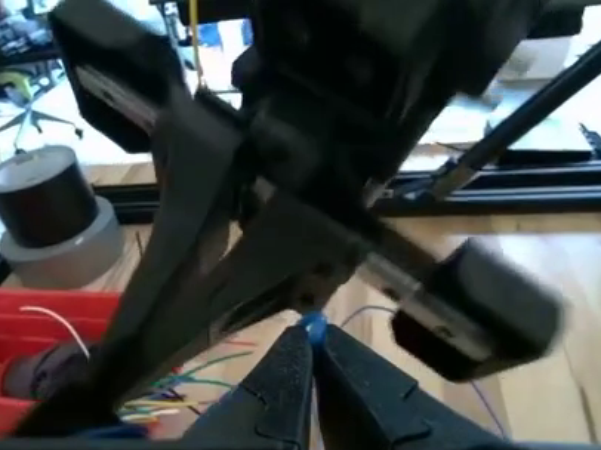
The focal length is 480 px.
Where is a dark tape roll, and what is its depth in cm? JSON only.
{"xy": [36, 187], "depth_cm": 49.4}
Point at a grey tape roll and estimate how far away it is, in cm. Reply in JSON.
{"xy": [65, 265], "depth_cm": 53.0}
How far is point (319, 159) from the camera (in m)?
0.14
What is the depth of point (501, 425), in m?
0.34
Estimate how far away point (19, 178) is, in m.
0.51
